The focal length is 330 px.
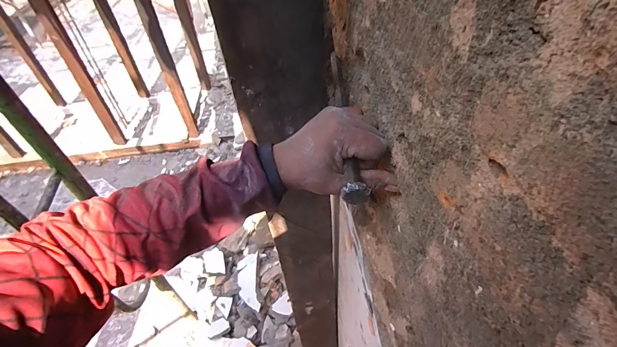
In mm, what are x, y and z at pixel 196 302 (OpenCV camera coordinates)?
(-487, 561, 1429)

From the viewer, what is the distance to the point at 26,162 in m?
2.046

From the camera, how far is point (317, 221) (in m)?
0.605

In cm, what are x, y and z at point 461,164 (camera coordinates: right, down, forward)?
(9.0, -0.6, 19.2)

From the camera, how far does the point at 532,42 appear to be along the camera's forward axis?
135mm

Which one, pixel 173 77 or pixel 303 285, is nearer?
pixel 303 285

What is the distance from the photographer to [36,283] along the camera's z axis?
248mm

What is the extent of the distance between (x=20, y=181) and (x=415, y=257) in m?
2.527

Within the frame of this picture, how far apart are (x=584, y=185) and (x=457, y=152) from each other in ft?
0.260

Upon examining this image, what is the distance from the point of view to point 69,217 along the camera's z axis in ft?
0.970

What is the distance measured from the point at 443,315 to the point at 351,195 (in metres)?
0.117

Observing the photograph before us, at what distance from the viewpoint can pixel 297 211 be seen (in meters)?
0.578

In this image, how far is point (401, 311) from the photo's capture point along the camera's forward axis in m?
0.362

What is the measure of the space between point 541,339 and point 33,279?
33.0 cm

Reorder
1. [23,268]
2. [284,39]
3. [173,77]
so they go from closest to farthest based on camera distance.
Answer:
[23,268] < [284,39] < [173,77]

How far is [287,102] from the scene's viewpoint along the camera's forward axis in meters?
0.421

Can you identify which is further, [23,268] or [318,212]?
[318,212]

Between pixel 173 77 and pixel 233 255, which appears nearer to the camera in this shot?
pixel 233 255

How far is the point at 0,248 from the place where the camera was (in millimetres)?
269

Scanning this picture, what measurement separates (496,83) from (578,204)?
0.210 ft

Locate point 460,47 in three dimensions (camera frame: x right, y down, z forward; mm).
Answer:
(82, -68, 177)

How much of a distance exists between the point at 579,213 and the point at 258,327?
1.335 metres

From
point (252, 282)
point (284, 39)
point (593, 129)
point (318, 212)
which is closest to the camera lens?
point (593, 129)
